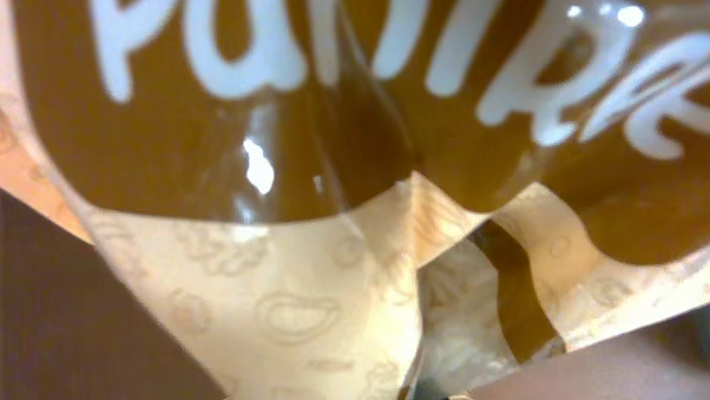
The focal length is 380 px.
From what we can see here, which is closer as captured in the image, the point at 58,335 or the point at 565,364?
the point at 565,364

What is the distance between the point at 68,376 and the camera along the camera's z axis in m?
0.421

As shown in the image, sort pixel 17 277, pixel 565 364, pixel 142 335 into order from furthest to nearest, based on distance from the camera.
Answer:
pixel 17 277 > pixel 142 335 > pixel 565 364

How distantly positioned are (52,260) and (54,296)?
0.043m

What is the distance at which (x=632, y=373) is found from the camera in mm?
322

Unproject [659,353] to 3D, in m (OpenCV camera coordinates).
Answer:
(0.264, 0.133, 0.321)

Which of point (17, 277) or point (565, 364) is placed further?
point (17, 277)

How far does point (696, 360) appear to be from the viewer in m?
0.315

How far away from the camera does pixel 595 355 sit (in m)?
0.330

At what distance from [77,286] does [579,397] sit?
1.741 ft

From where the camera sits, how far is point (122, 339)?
0.418 m

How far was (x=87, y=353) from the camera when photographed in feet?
1.384

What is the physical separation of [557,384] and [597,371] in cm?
3.6

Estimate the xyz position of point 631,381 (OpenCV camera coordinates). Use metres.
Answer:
(0.239, 0.157, 0.321)

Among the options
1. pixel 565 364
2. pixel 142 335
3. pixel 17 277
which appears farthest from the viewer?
pixel 17 277

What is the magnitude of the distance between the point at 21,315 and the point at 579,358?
1.949ft

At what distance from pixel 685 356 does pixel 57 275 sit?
0.643 meters

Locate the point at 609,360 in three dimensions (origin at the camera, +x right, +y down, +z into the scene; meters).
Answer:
(0.223, 0.141, 0.327)

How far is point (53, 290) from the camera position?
444mm

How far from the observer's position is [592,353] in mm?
330

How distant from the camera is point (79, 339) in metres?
0.427

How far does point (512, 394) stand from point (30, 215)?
572 mm
